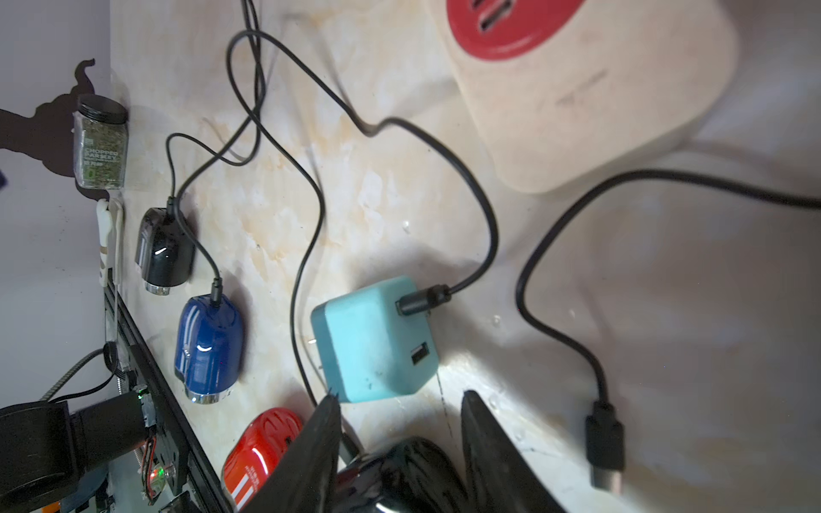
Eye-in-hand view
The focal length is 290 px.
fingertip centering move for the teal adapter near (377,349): left: 0.9 centimeters, then up: 0.6 centimeters
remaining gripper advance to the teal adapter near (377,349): 1.9 centimeters
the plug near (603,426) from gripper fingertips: 6.1 centimeters
